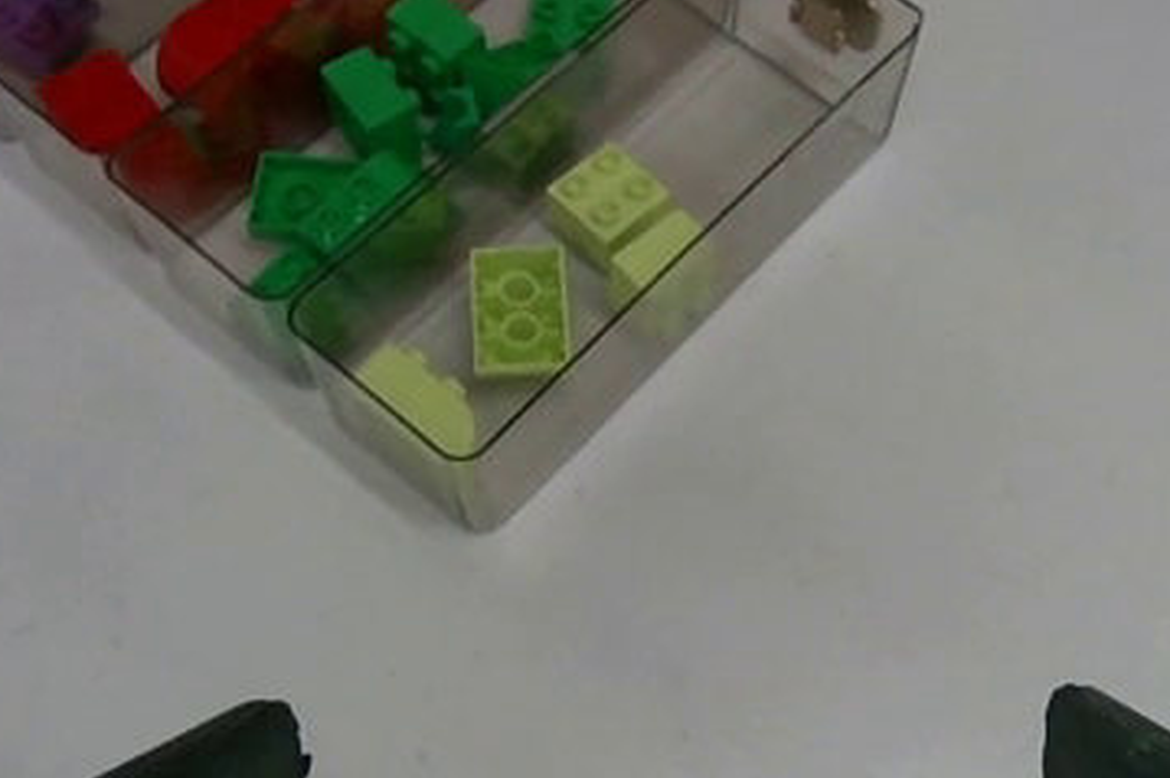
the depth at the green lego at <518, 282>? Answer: In this image, the depth of the green lego at <518, 282> is roughly 440 mm.
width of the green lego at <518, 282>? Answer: To grasp the green lego at <518, 282>, the gripper must open about 32 mm.
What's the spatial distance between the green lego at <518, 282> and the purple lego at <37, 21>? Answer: The green lego at <518, 282> and the purple lego at <37, 21> are 193 mm apart.
